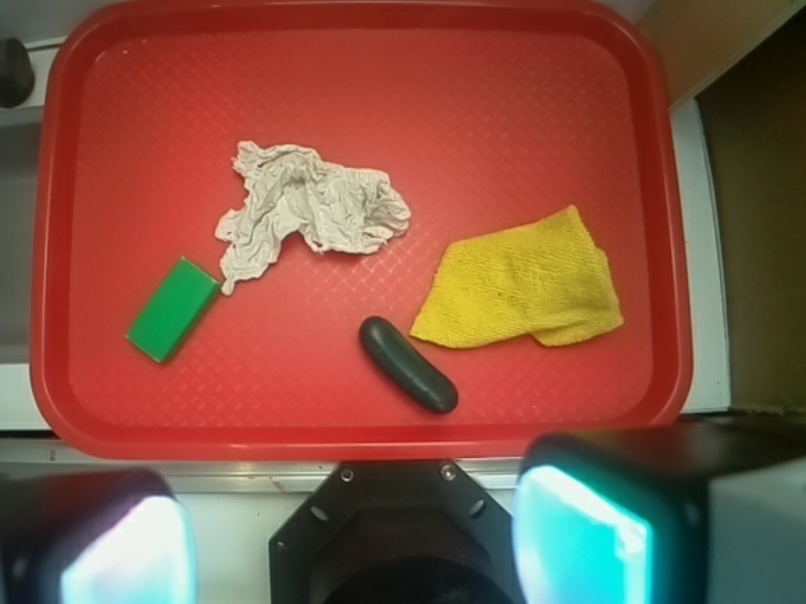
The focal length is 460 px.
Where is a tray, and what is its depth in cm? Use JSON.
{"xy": [350, 422], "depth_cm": 27.5}
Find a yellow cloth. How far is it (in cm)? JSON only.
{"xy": [521, 283], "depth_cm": 26.1}
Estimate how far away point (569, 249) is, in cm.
25.1
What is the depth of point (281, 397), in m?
0.274
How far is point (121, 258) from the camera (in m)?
0.279
